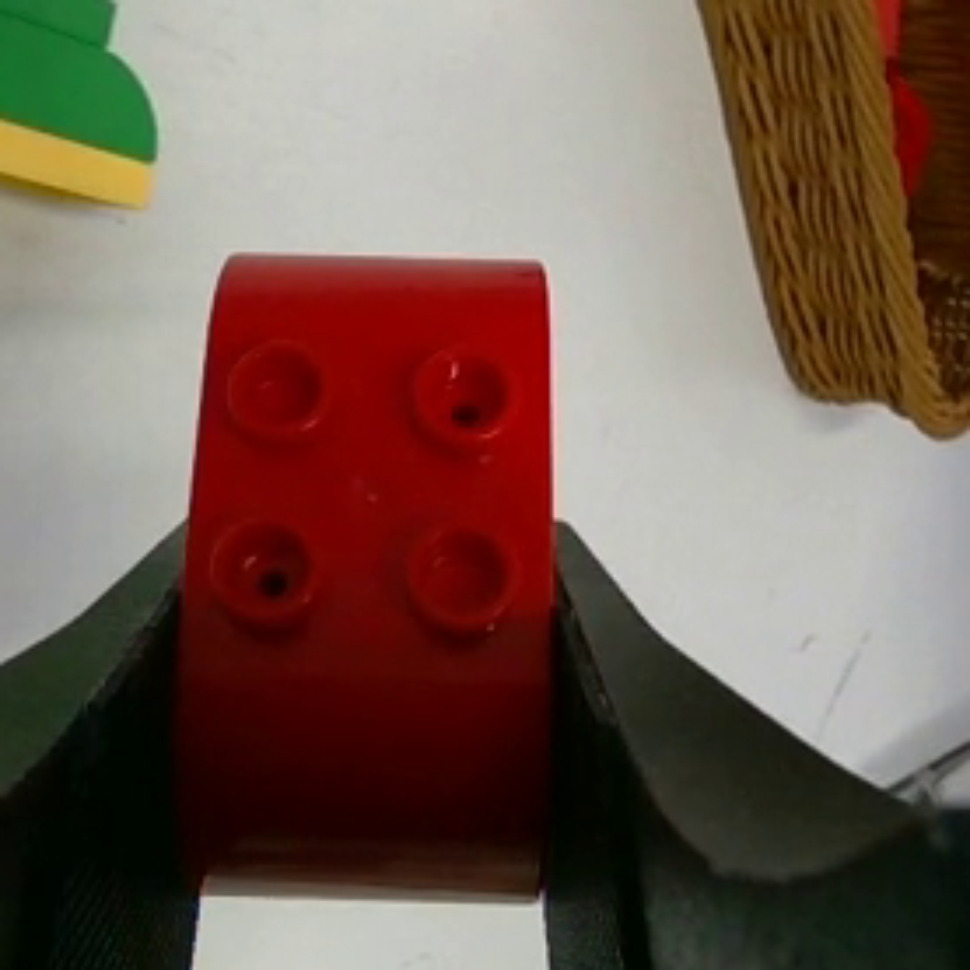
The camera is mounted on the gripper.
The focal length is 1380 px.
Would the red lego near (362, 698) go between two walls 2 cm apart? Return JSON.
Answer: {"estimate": false}
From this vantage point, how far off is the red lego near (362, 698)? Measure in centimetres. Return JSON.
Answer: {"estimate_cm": 11.1}
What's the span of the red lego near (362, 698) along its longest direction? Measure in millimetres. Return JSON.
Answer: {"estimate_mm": 54}
